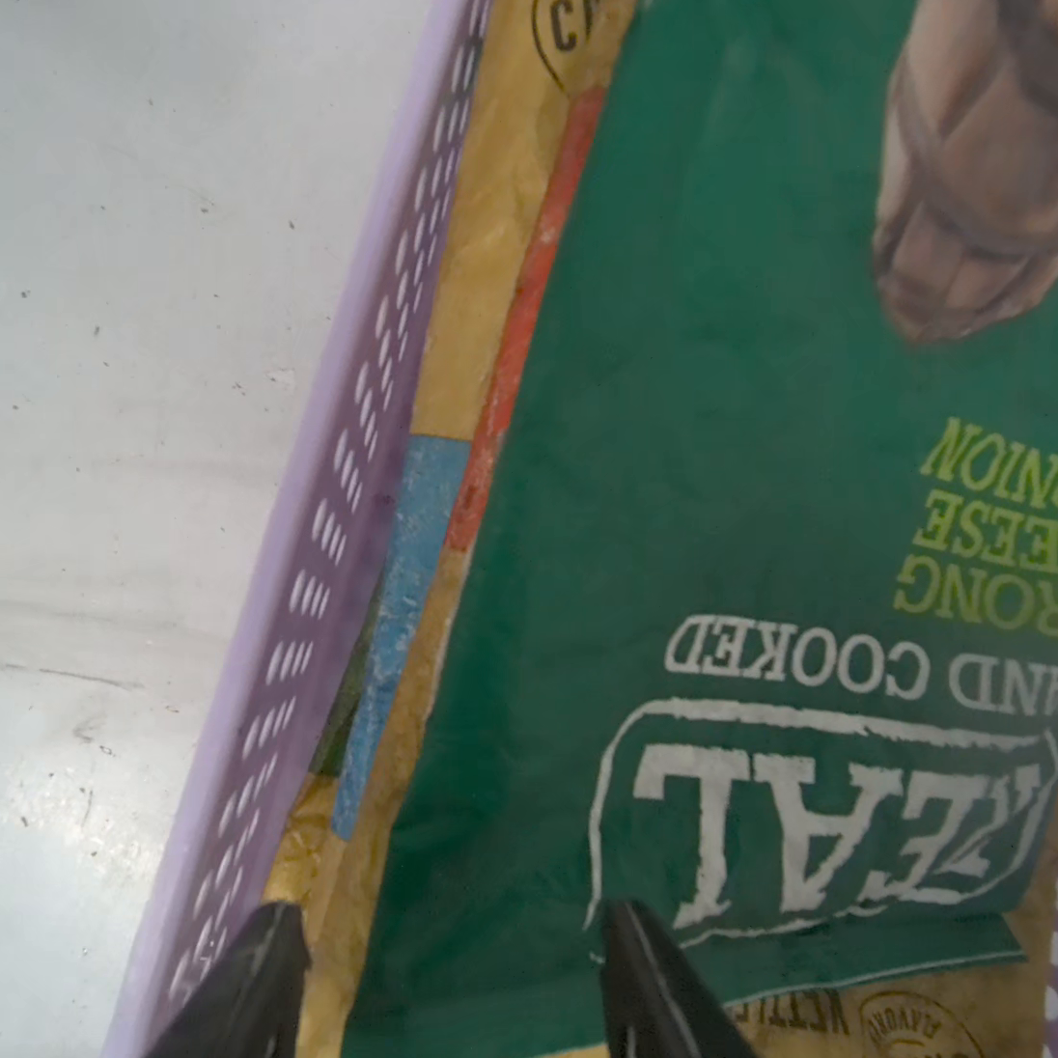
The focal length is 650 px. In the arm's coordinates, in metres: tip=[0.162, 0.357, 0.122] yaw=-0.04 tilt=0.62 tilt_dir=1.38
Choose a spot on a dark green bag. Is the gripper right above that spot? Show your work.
Dark green bag: at (912, 247)
Spot straight below the gripper: (420, 796)
Offset right in the image ~ 0.077 m
Offset up in the image ~ 0.104 m
Image right, in the arm's axes = (cos(yaw), sin(yaw)) = (cos(-0.04), sin(-0.04)) = (0.999, -0.040)
Image up, in the arm's axes = (-sin(yaw), cos(yaw)) = (0.040, 0.999)
Move = offset right * image right + offset up * image up = 0.077 * (0.999, -0.040) + 0.104 * (0.040, 0.999) = (0.081, 0.101) m
Goal = tip + move = (0.162, 0.357) + (0.081, 0.101) = (0.243, 0.458) m
Length of the move = sqrt(0.081**2 + 0.101**2) = 0.129 m
Lined up (within 0.02 m)? 0.129 >= 0.02, so no
